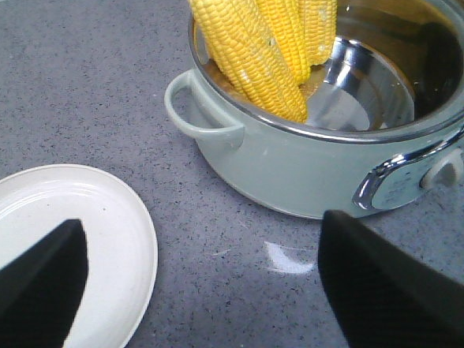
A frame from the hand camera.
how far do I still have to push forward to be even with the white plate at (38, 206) 22.6 centimetres or so.
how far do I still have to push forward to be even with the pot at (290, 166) 15.9 centimetres or so.
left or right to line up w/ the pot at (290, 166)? My answer: right.
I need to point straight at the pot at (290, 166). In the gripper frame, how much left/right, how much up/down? The in-plane displacement from the gripper axis to the pot at (290, 166) amounts to 6.8 centimetres right and 5.0 centimetres down.
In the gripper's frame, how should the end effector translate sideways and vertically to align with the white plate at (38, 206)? The gripper should go 15.2 centimetres left and 12.2 centimetres down.
